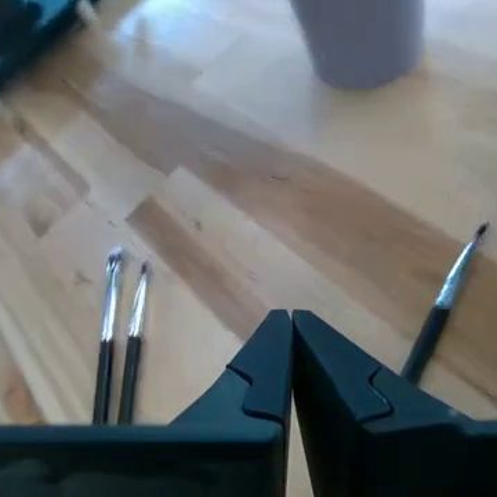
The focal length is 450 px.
> How far is the dark-handled brush @ 432,326 displaced sideways from the gripper fingers?
5.5 cm right
> Report the dark-handled brush @ 432,326's offset above or below the gripper's aim line in the gripper's own frame.
2.8 cm down
> distance from camera to the dark-handled brush @ 432,326?
16.2 cm
